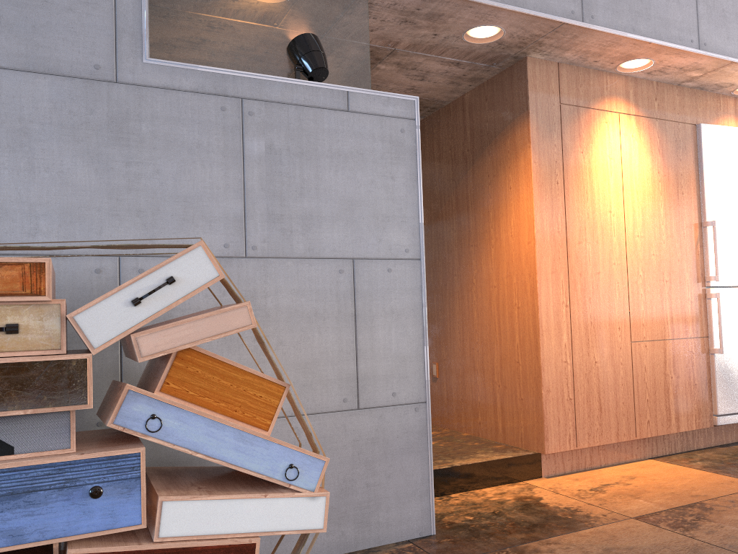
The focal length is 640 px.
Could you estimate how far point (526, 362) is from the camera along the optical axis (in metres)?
4.17

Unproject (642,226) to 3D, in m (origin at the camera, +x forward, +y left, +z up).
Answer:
(4.53, -1.75, 0.46)

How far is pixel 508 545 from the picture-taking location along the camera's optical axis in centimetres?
289

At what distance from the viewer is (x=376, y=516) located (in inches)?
116

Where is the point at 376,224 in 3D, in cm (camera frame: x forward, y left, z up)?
(304, 9, 31)

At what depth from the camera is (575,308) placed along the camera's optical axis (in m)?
4.20

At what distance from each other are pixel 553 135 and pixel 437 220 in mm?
1267

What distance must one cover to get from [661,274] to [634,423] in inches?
42.5

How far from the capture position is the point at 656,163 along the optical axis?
4.63 m

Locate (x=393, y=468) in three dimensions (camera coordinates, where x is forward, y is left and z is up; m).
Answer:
(3.00, 0.01, -0.83)

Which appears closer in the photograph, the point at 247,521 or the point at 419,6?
the point at 247,521

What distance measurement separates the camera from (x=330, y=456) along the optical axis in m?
2.87

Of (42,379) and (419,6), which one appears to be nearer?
(42,379)

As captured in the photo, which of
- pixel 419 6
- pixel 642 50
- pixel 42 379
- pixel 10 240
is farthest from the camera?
pixel 642 50

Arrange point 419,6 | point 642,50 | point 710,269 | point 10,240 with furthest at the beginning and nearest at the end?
point 710,269, point 642,50, point 419,6, point 10,240

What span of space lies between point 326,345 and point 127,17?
5.20 ft

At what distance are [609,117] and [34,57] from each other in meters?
3.51

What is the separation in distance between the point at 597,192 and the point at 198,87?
109 inches

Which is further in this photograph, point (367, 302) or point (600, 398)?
point (600, 398)

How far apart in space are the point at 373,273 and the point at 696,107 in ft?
10.8

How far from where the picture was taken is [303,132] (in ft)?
9.50

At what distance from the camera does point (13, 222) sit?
2360mm

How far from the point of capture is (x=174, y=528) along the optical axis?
1.86 meters
